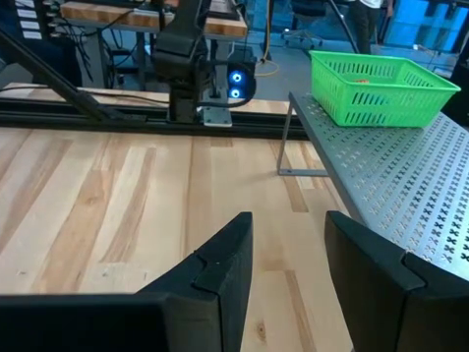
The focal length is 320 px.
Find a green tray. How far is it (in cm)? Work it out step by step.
Location: (382, 87)
Opposite edges: (311, 87), (450, 97)
Size in the image = √((450 − 311)² + (97 − 87)²) = 139 px
True size ≈ 16.2 cm
Depth = focal length × true size / size in the image = 320 × 16.2 / 139 = 37.3 cm
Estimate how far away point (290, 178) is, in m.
0.51
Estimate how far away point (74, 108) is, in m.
0.56
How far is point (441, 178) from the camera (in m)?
0.30
